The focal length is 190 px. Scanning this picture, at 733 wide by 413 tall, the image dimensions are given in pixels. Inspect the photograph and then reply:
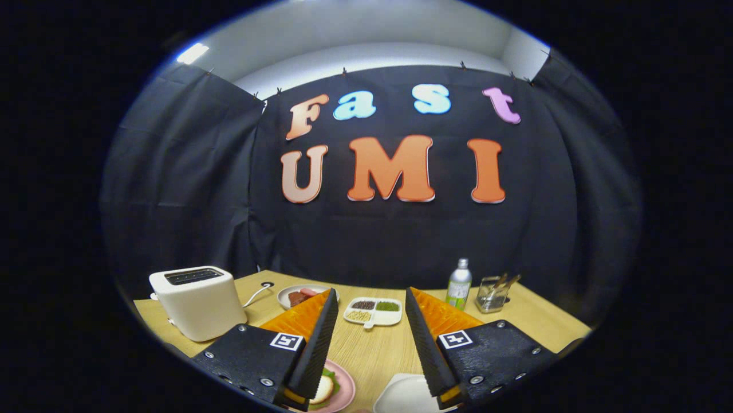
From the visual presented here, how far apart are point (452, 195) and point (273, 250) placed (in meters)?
1.032

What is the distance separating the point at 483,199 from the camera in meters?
0.668

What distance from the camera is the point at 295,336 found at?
0.065 meters

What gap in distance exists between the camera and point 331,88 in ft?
2.957

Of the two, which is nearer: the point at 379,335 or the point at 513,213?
the point at 379,335

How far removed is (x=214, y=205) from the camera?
79.6cm

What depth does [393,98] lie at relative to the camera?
2.583 ft

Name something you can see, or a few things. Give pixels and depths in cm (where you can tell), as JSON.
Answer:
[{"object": "bright ceiling light", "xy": [192, 53]}, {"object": "pale grey room wall", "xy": [366, 54]}, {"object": "table", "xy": [378, 350], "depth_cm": 28.8}, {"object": "black cloth wall", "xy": [394, 229], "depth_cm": 76.5}]

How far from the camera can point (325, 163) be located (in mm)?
873

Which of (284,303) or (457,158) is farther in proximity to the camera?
(457,158)

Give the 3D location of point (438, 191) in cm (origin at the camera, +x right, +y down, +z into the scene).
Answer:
(26.6, -10.5, 72.0)

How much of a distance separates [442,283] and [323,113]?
1.152 meters

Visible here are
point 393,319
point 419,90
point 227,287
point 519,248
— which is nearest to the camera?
point 227,287

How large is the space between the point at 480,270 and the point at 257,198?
127.4 centimetres

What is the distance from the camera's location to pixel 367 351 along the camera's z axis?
28.2 cm

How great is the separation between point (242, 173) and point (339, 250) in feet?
2.776

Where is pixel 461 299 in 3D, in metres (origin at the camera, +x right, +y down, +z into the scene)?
(0.225, 0.246, 0.390)

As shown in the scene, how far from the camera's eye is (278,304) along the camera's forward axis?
45.5 cm
